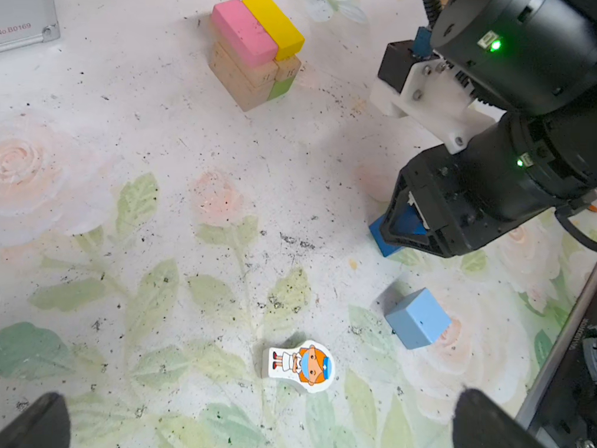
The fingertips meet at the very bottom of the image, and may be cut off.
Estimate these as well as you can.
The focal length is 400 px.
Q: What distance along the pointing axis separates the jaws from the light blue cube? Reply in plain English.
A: The forward distance from the fingertips along the gripper's pointing direction to the light blue cube is 167mm.
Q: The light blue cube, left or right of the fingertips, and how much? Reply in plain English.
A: With respect to the gripper tips, the lateral displacement of the light blue cube is 120mm to the right.
